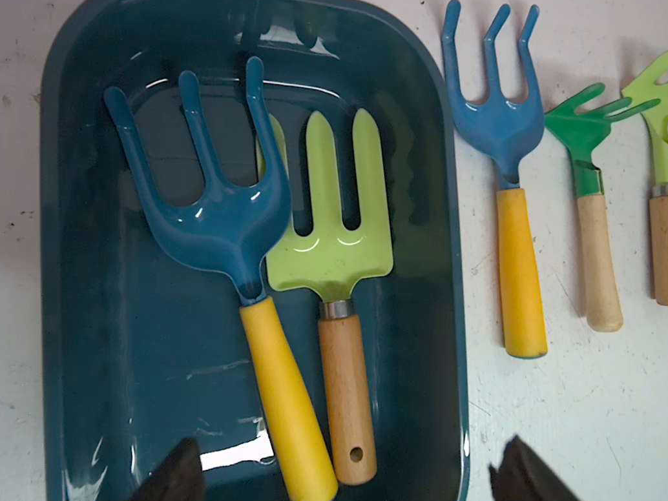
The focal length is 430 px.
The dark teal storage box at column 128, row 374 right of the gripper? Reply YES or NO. NO
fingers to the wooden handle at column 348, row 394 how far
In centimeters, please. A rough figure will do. 13
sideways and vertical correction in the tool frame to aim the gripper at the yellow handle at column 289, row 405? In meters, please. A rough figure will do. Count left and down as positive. 0.03, 0.09
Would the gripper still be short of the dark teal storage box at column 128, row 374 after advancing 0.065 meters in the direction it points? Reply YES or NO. YES
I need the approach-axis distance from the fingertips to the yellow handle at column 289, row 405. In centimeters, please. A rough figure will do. 9
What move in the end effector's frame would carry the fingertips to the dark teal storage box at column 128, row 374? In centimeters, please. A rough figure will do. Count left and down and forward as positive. 10, 7, 9
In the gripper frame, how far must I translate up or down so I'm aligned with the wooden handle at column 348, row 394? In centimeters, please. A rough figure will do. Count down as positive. 9
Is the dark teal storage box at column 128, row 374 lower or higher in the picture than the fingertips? higher
